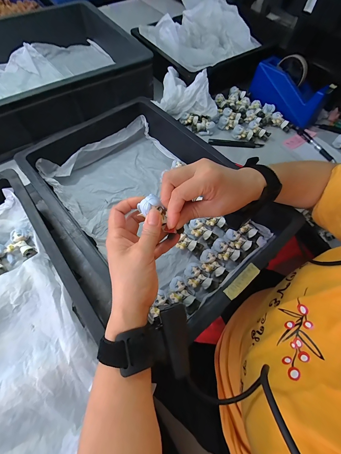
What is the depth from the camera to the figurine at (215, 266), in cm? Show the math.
Edges: (201, 253), (223, 280)
True size across the line of sight: about 6.3 cm
Size in the image = sqrt((223 - 201)^2 + (280 - 253)^2) = 35 px
Focal length: about 210 px
Depth = focal length * true size / size in the image = 210 * 6.3 / 35 = 37.8 cm
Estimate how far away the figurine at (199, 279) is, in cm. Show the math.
Edges: (185, 268), (211, 291)
True size across the line of sight: about 6.2 cm
Size in the image = sqrt((211 - 185)^2 + (291 - 268)^2) = 35 px
Depth = focal length * true size / size in the image = 210 * 6.2 / 35 = 37.2 cm
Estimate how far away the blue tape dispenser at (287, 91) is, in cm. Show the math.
Edges: (256, 69), (321, 110)
True size across the line of sight: about 20.7 cm
Size in the image = sqrt((321 - 256)^2 + (110 - 69)^2) = 77 px
Depth = focal length * true size / size in the image = 210 * 20.7 / 77 = 56.5 cm
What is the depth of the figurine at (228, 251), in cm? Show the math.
Edges: (213, 243), (240, 261)
True size across the line of sight: about 6.1 cm
Size in the image = sqrt((240 - 213)^2 + (261 - 243)^2) = 32 px
Depth = focal length * true size / size in the image = 210 * 6.1 / 32 = 40.0 cm
